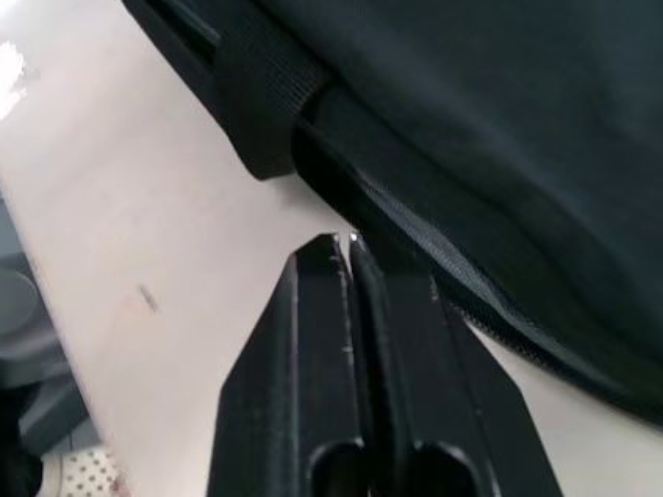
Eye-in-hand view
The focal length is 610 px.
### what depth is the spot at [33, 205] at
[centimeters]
22.3

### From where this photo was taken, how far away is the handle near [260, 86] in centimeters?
14.1

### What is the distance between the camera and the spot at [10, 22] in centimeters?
26.6

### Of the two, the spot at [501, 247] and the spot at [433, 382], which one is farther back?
spot at [501, 247]

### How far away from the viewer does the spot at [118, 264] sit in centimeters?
20.2

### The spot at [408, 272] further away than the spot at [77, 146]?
No.

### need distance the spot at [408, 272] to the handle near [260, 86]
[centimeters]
7.8

